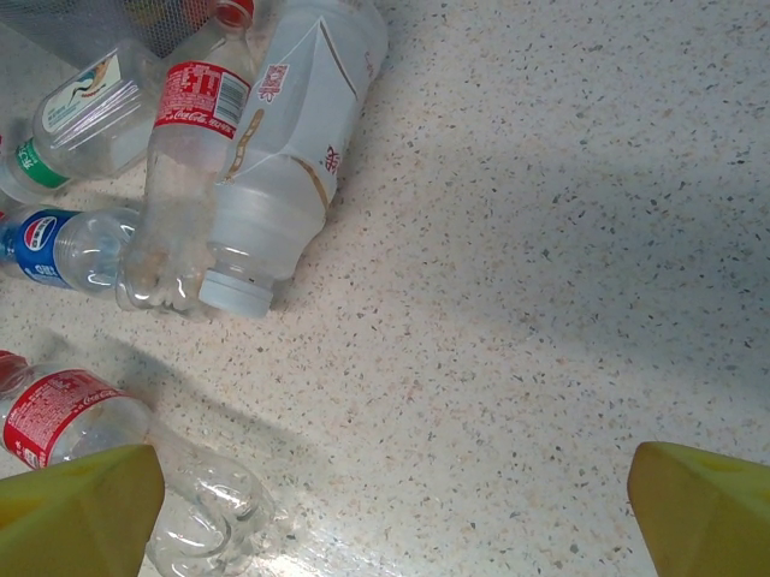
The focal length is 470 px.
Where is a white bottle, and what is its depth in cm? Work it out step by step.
Pixel: (327, 48)
Endpoints: (235, 133), (337, 170)
Span in the image = sqrt((337 - 235)**2 + (170 - 133)**2) = 109 px
Physical span ~ 6.0 cm
Depth = focal length * physical span / span in the image = 470 * 6.0 / 109 = 25.9 cm
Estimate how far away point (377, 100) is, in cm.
31.7
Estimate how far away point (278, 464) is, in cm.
27.4
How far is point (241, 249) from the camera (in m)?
0.256
